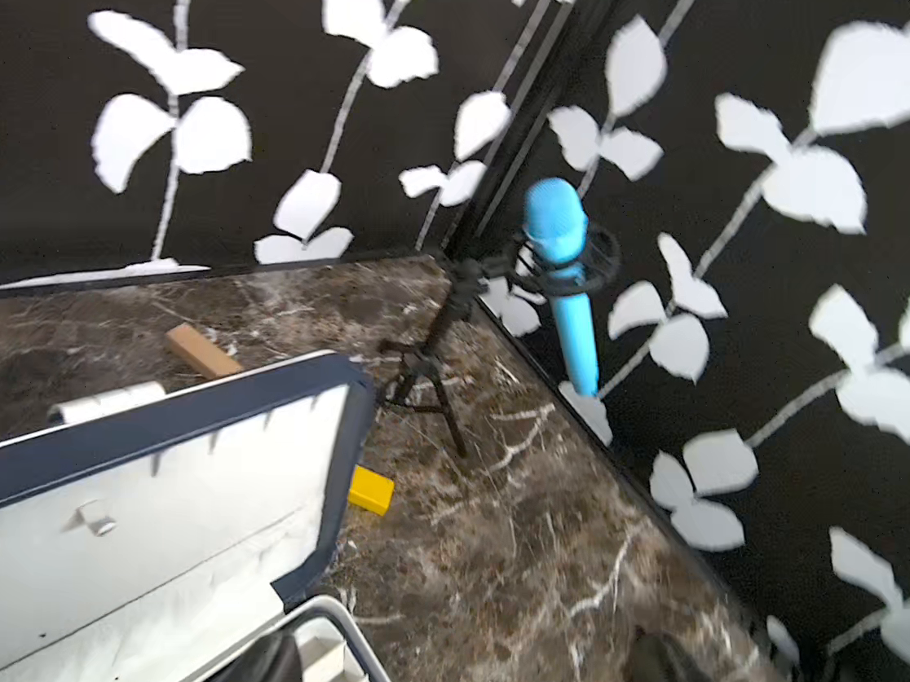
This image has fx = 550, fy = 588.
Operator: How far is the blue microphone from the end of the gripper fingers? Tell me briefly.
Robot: Something like 37.1 cm.
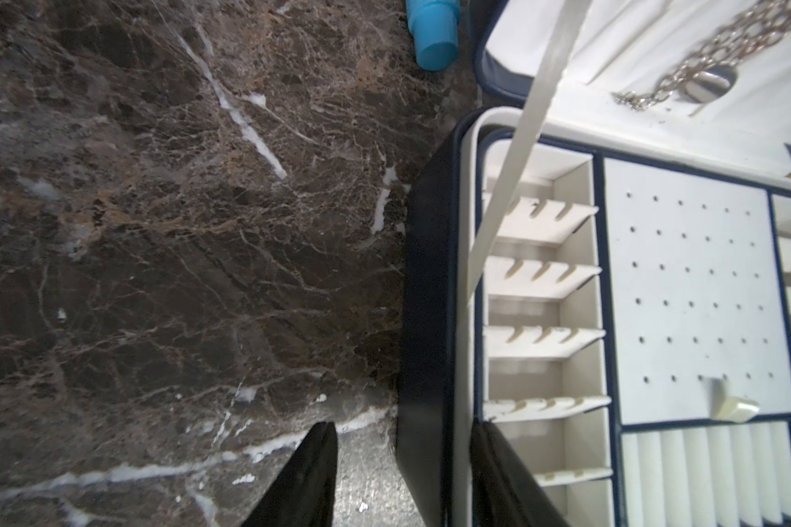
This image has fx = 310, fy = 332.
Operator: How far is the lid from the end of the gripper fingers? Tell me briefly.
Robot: Something like 22.6 cm.
